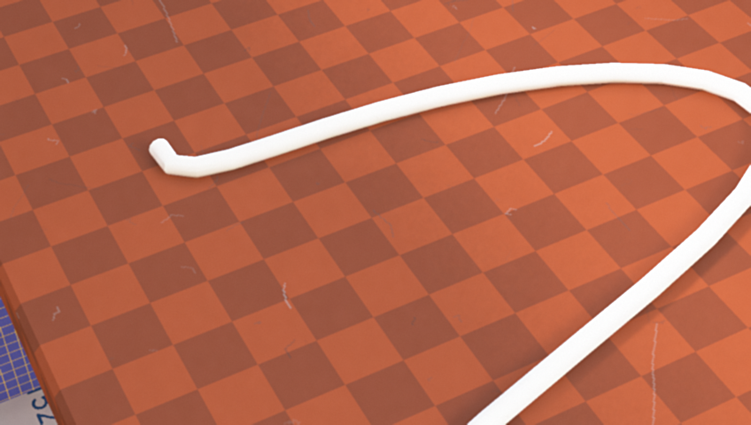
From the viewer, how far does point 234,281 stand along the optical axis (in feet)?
1.29

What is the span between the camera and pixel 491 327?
0.38 m

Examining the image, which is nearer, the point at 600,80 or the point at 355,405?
the point at 355,405

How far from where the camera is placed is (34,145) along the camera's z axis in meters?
0.44

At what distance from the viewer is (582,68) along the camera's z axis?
44.5 cm

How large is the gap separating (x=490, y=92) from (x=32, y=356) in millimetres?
159

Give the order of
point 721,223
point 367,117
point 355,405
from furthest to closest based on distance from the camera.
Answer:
1. point 367,117
2. point 721,223
3. point 355,405

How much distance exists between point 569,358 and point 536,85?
11.2cm

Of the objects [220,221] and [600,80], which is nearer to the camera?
[220,221]

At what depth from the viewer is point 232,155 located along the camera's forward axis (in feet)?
1.38

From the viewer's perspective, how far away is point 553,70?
17.52 inches

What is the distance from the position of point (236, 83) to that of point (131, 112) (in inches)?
1.36

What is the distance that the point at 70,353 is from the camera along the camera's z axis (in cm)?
37.6

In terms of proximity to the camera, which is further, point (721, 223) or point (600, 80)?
point (600, 80)

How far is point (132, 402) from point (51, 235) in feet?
0.22

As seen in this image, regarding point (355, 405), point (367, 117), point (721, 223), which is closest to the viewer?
point (355, 405)

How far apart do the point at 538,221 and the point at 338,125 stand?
0.07 metres

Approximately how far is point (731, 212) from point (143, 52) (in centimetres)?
19.5

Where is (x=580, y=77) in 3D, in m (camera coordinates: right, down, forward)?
(0.064, -0.042, 0.445)

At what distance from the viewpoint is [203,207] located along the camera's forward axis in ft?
1.36

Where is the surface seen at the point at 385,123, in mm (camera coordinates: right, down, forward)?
(3, -27, 438)

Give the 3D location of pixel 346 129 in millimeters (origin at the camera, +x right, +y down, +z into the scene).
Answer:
(-9, -25, 433)

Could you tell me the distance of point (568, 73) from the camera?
445 millimetres
